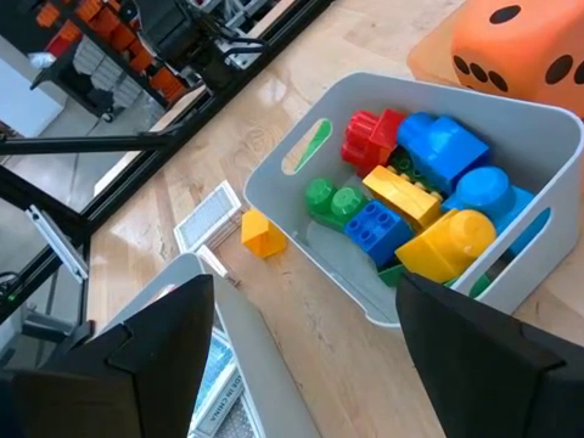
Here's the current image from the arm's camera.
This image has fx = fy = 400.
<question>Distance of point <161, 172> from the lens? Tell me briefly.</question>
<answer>In camera coordinates, point <161, 172> has a depth of 64.4 centimeters.</answer>
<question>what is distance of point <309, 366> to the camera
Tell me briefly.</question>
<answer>In this image, the depth of point <309, 366> is roughly 28.9 centimeters.</answer>
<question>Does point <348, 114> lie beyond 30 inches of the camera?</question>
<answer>no</answer>
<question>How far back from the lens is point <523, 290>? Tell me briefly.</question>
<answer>From the viewpoint of this photo, point <523, 290> is 22.3 centimeters away.</answer>
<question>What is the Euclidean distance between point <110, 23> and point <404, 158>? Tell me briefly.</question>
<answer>Measured in 3D, the distance from point <110, 23> to point <404, 158> is 242.7 centimeters.</answer>
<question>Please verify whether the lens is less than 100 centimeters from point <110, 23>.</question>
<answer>no</answer>
